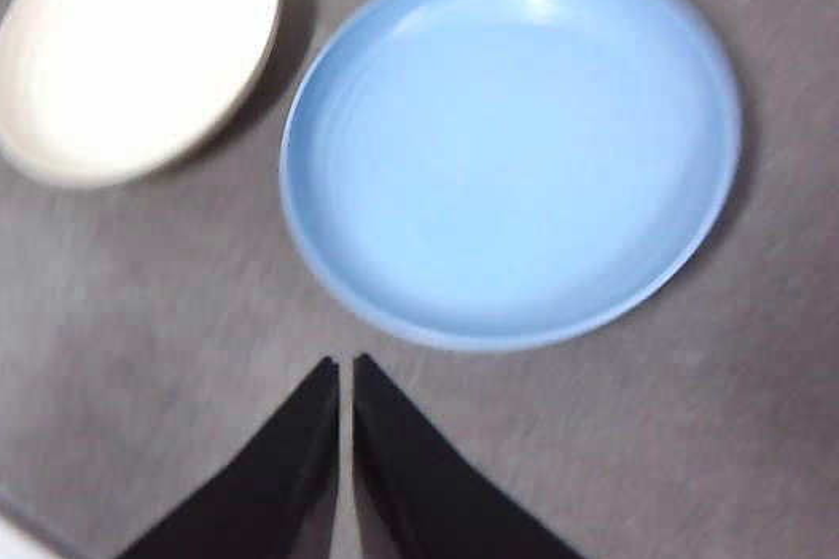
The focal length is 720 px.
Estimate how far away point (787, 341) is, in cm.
27.6
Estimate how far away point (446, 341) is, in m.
0.297
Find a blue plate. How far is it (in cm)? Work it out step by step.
Pixel: (511, 150)
Opposite edges: (282, 148), (739, 148)
Apparent size = 739 - 282 = 457 px
Physical size ≈ 19.9 cm
Depth = focal length × physical size / apparent size = 720 × 19.9 / 457 = 31.4 cm
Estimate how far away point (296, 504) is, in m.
0.078
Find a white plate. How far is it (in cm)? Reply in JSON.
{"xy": [132, 42], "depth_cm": 45.2}
